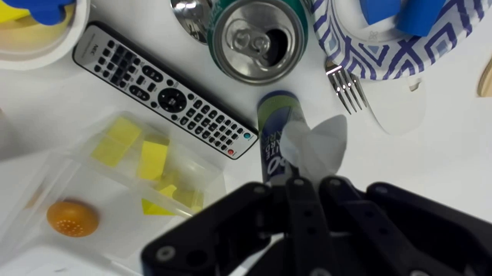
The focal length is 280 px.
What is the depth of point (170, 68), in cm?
29.5
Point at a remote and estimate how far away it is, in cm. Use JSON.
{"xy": [165, 92], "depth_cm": 28.9}
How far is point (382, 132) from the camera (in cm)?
34.8
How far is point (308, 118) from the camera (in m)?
0.334
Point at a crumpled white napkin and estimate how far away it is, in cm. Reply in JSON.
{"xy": [319, 148], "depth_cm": 15.6}
